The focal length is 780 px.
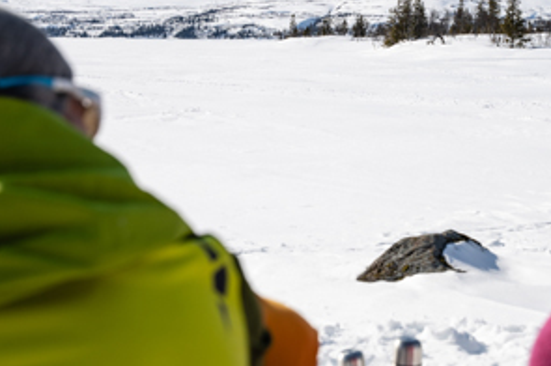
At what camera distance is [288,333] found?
4.34ft

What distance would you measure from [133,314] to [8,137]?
0.91 feet

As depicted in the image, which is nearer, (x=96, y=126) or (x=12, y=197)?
(x=12, y=197)

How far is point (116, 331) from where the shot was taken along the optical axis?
0.95 m

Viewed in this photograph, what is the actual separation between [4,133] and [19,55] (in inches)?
8.3

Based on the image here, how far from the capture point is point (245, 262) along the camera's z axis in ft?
18.8

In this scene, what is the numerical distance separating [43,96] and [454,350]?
263cm

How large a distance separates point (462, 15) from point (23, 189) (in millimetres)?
54609

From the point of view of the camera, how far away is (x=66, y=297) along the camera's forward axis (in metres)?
0.95

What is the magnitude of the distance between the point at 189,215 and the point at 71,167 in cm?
682

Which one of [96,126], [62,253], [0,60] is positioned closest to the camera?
[62,253]

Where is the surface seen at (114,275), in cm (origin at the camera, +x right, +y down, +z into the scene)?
(-19, 11, 98)

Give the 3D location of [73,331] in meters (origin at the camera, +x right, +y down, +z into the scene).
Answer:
(-0.23, 0.17, 0.93)

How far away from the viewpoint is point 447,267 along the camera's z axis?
4.57 m

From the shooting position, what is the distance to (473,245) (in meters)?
5.00

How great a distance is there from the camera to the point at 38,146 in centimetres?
103

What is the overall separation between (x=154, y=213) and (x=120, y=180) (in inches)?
2.5

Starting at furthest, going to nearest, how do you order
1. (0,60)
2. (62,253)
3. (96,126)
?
(96,126)
(0,60)
(62,253)

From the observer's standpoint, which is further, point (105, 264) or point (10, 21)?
point (10, 21)

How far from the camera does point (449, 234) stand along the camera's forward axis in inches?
198

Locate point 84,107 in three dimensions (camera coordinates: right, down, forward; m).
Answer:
(-0.31, -0.13, 1.36)

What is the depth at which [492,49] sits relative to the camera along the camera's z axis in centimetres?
2620
